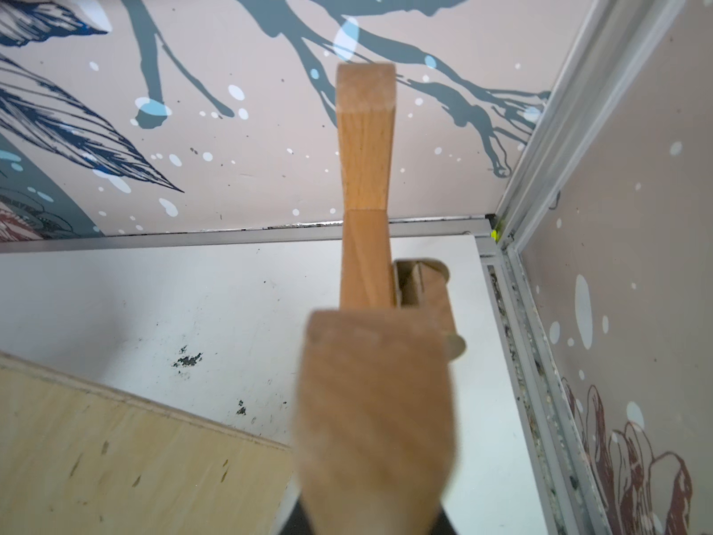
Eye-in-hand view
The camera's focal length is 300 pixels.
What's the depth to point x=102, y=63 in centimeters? 27.2 cm
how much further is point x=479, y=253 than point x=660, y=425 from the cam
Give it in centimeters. 18.3 cm
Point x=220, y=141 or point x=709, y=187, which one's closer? point x=709, y=187
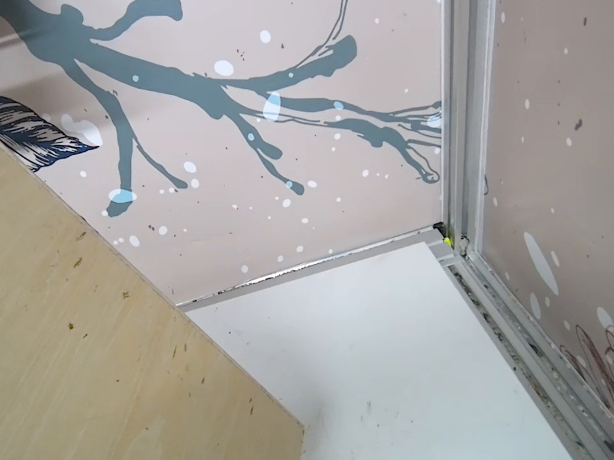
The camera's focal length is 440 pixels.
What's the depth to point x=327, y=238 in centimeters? 59.5 cm
